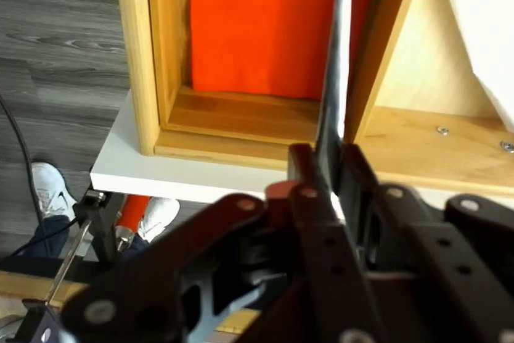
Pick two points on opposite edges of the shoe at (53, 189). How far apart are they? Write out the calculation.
Real size: about 20.7 cm
Endpoints: (47, 162), (60, 215)
Size in the image = sqrt((60 - 47)^2 + (215 - 162)^2) = 55 px
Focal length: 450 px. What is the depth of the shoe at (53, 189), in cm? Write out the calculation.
Distance = focal length * real size / size in the image = 450 * 20.7 / 55 = 169.4 cm
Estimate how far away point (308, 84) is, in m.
0.370
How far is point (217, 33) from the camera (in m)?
0.344
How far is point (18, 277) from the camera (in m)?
0.342
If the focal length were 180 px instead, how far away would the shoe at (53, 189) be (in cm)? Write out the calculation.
Distance = focal length * real size / size in the image = 180 * 20.7 / 55 = 67.7 cm
